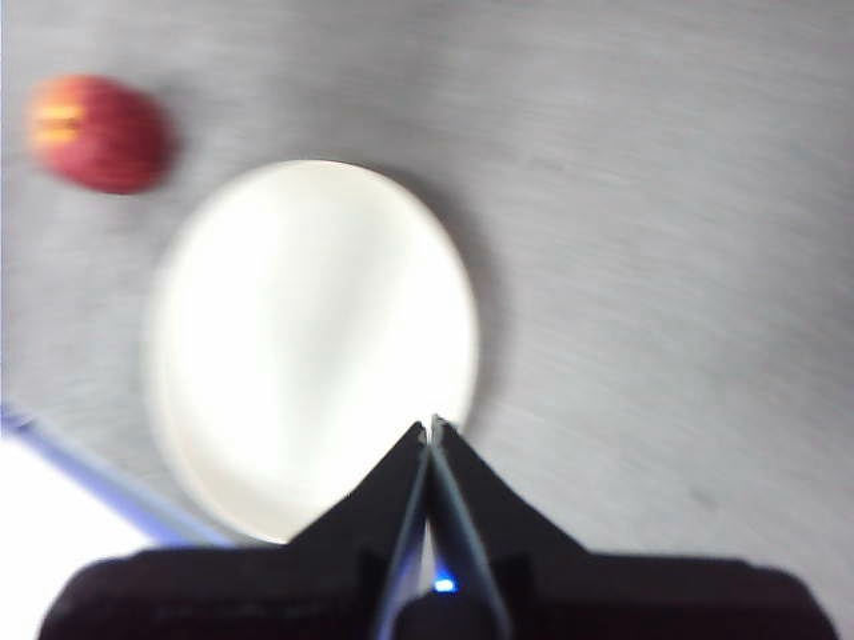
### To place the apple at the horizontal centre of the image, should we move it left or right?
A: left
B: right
B

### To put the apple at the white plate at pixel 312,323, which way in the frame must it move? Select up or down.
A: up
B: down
B

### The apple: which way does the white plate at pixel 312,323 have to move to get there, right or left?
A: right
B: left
B

